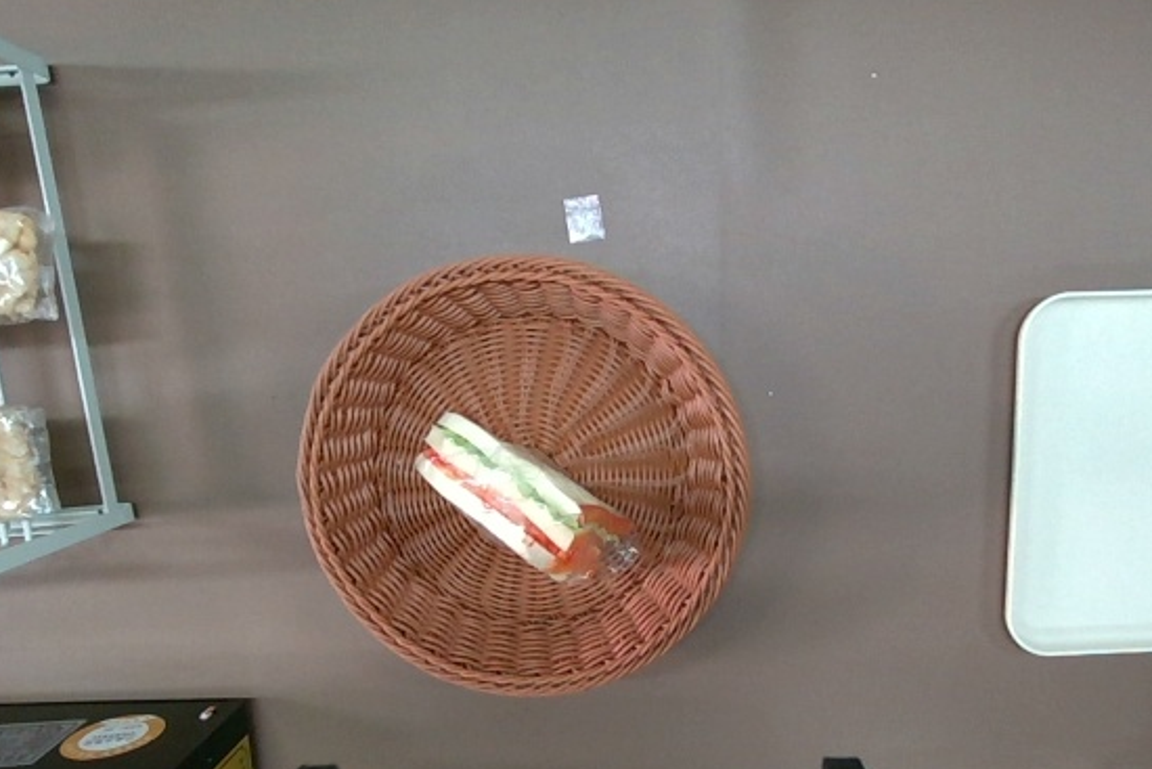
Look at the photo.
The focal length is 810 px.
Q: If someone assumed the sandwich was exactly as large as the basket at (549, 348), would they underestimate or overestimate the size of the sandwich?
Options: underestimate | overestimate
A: overestimate
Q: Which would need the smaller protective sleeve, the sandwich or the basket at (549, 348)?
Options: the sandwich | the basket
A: the sandwich
